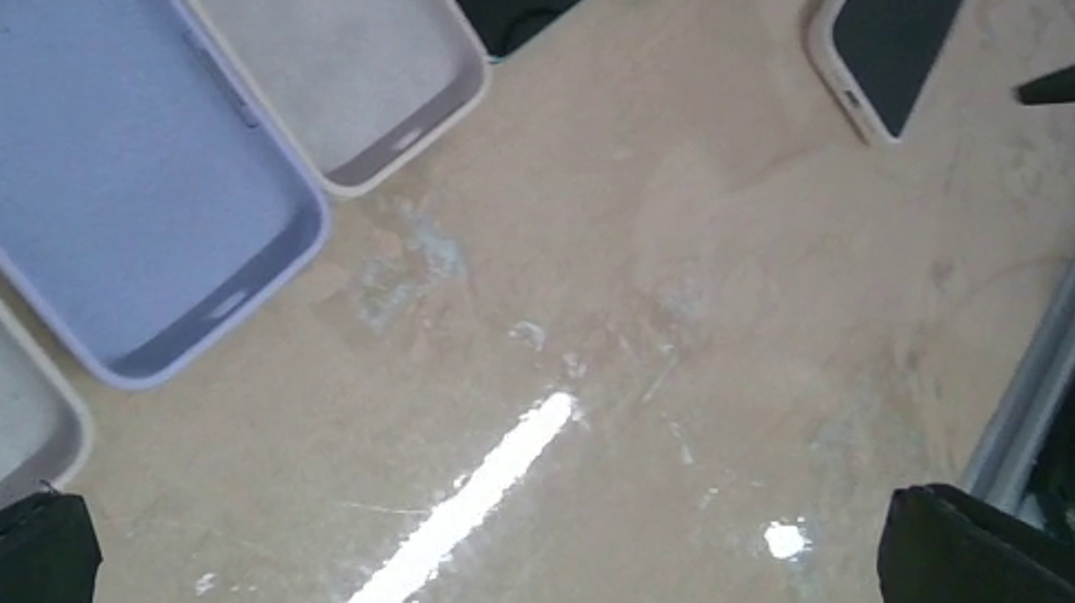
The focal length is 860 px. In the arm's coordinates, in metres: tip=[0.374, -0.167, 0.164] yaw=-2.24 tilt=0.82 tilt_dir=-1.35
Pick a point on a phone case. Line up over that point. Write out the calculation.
Phone case: at (14, 45)
Where the gripper would land: (159, 447)
Offset right in the picture ≈ -0.041 m
Offset up in the picture ≈ 0.098 m
Picture right, in the arm's axes = (cos(yaw), sin(yaw)) = (cos(-2.24), sin(-2.24)) = (-0.620, -0.784)
Picture up, in the arm's axes = (-sin(yaw), cos(yaw)) = (0.784, -0.620)
Move = offset right * picture right + offset up * picture up = -0.041 * (-0.620, -0.784) + 0.098 * (0.784, -0.620) = (0.102, -0.029) m
Target = tip + move = (0.374, -0.167) + (0.102, -0.029) = (0.476, -0.196) m
Length of the move = sqrt(0.102^2 + (-0.029)^2) = 0.106 m
Lined up to begin with (within 0.02 m)? 0.106 >= 0.02, so no
